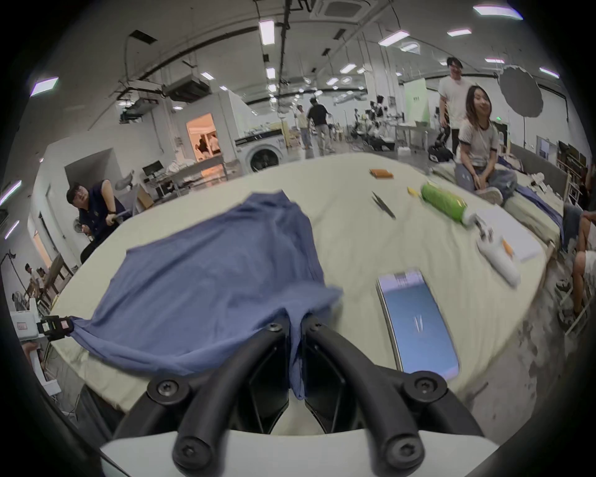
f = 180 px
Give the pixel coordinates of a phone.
[416, 322]
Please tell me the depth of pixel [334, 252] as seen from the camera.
12.1 inches.
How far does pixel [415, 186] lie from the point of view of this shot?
19.1 inches.
